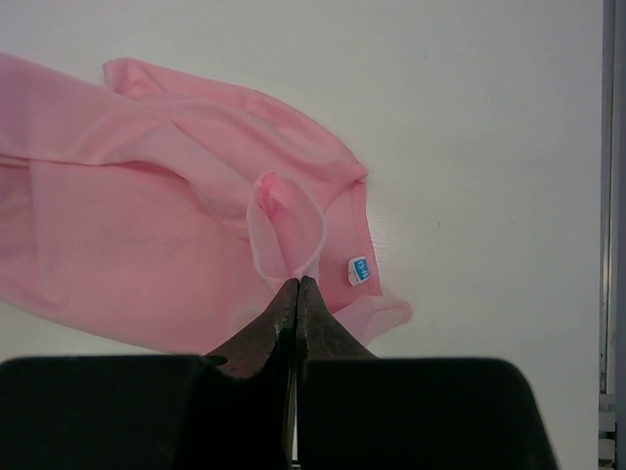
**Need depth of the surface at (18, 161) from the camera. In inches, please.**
Estimated at 13.4 inches.

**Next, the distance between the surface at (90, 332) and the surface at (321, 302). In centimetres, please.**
Just about 31.7 centimetres.

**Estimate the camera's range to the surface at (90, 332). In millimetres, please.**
The depth is 348 millimetres.

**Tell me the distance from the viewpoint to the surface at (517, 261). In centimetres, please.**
Maybe 41.2 centimetres.

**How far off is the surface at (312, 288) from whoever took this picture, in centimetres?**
13.1 centimetres.

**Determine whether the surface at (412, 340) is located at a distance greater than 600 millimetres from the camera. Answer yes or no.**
No.

